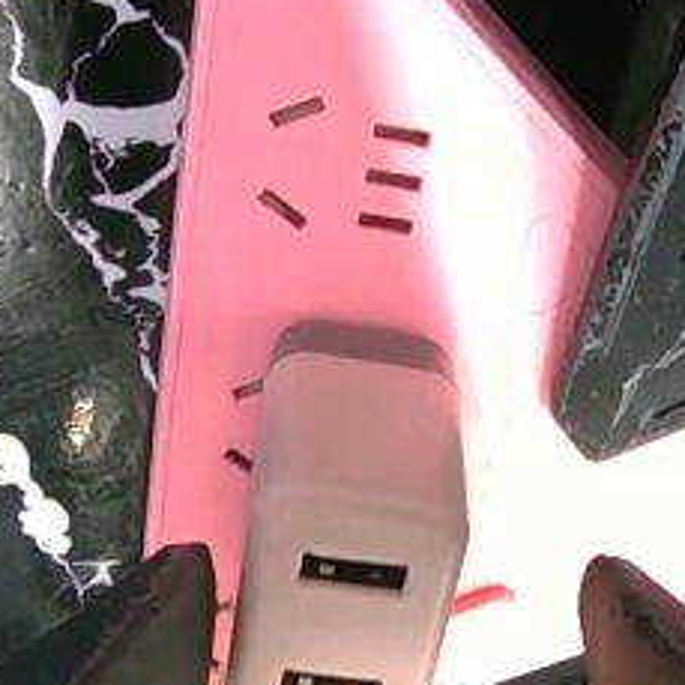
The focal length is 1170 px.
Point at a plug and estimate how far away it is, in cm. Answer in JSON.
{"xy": [360, 492], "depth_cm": 13.5}
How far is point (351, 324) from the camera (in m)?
0.168
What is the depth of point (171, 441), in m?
0.178
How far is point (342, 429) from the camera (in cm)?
14.5
